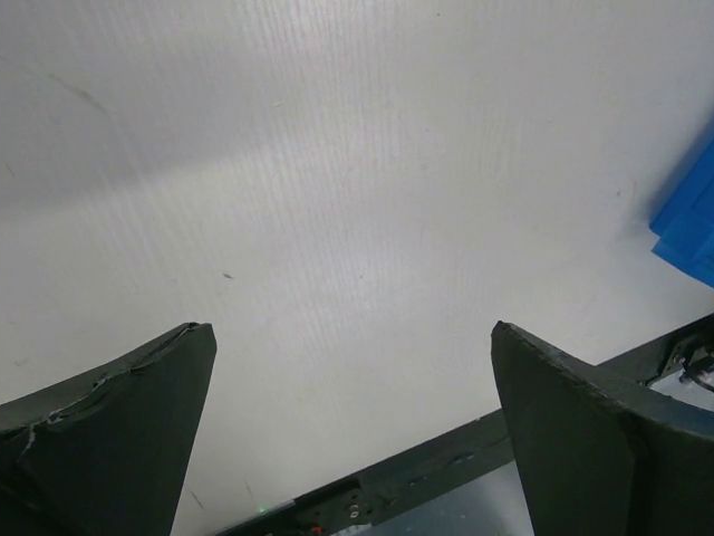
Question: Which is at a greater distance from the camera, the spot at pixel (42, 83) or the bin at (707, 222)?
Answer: the bin at (707, 222)

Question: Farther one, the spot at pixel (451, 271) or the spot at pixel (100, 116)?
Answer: the spot at pixel (451, 271)

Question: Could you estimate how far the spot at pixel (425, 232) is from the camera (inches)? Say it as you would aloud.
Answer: thirteen inches

